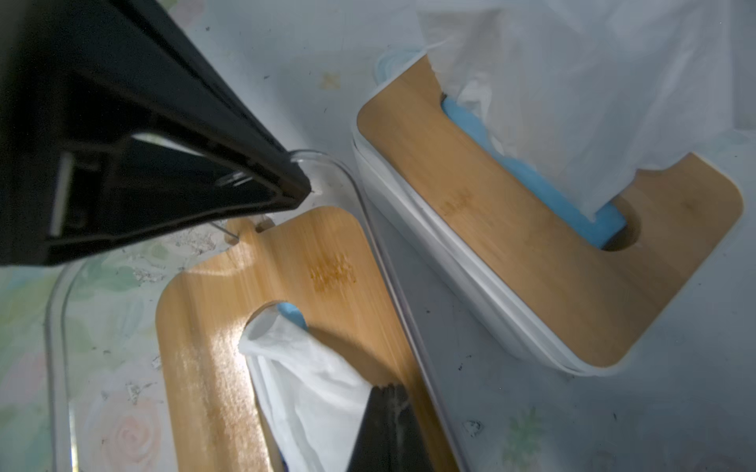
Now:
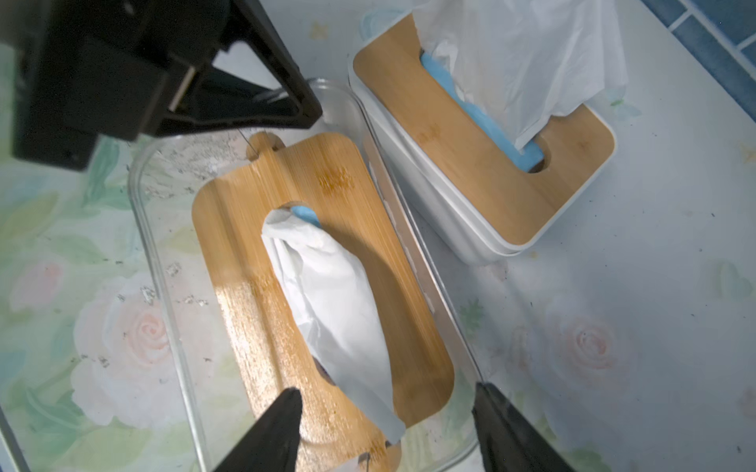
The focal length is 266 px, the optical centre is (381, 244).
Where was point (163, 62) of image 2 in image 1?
moved
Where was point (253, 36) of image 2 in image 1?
[164, 123]
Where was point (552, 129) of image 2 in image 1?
[639, 185]
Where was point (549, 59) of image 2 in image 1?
[638, 95]
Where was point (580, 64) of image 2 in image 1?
[691, 98]
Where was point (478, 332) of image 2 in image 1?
[538, 458]
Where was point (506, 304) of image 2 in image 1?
[577, 416]
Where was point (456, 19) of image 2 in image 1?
[488, 56]
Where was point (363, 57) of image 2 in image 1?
[369, 110]
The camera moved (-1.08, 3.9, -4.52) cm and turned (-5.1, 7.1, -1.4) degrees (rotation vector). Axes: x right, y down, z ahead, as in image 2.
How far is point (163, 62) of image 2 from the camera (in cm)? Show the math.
Match in image 1: it moved, so can't triangulate
Estimated depth ≈ 7.4 cm
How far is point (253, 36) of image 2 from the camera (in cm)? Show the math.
Match in image 1: (164, 123)
Lens distortion: small, but non-square pixels can throw off triangulation
Estimated depth ≈ 10.0 cm
